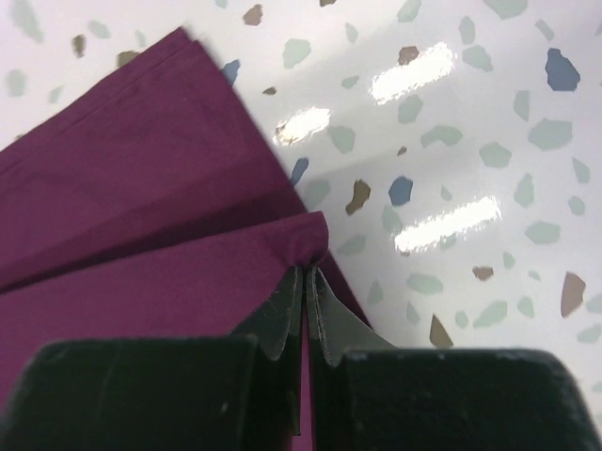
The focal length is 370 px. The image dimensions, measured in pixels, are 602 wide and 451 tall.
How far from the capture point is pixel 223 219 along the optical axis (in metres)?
0.200

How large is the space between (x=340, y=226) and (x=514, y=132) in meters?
0.098

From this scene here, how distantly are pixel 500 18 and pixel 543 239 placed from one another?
11.1 centimetres

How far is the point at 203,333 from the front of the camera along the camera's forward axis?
22.0 centimetres

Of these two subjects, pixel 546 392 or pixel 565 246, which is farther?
pixel 565 246

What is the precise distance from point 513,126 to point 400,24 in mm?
73

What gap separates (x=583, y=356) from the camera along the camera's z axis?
21.4 cm

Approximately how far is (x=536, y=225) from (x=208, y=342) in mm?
205

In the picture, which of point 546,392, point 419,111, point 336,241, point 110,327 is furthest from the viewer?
point 110,327

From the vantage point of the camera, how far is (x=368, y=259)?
0.206 m

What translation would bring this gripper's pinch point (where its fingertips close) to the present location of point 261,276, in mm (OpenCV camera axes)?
(-25, 7, 57)

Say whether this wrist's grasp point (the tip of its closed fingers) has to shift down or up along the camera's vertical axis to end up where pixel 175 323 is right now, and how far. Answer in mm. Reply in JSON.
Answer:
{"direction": "down", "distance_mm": 37}

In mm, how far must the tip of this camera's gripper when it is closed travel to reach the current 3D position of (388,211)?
70

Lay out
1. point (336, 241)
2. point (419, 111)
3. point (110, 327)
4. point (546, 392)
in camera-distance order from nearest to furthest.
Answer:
point (546, 392) < point (419, 111) < point (336, 241) < point (110, 327)

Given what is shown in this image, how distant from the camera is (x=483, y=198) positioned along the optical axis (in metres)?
0.191

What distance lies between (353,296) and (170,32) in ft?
0.546

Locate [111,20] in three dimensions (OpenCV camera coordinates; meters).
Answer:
(-0.096, -0.103, 0.177)

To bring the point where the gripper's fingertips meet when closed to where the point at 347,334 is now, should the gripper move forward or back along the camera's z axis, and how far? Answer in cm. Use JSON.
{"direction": "back", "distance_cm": 6.9}

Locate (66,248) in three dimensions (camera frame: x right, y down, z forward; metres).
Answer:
(-0.142, 0.010, 0.215)

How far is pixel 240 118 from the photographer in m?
0.186

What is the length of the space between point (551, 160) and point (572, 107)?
25mm

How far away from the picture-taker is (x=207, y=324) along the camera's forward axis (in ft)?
0.715

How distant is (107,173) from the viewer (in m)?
0.200

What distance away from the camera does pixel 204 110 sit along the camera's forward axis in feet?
0.611

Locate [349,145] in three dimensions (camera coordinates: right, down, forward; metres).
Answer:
(0.021, -0.044, 0.187)

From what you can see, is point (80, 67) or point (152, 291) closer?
point (80, 67)

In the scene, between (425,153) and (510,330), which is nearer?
(425,153)
